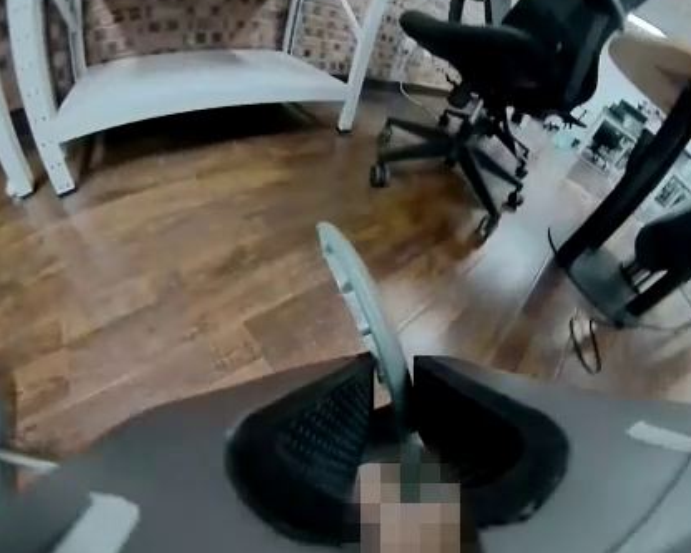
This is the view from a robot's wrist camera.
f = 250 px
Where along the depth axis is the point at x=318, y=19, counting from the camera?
around 908 mm

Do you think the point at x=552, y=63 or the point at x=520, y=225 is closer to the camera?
the point at x=552, y=63

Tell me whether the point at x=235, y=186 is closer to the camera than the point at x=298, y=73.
yes

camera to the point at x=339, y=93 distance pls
around 750 mm

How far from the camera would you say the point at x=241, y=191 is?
around 594 mm

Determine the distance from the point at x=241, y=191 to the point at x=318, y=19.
around 1148 mm

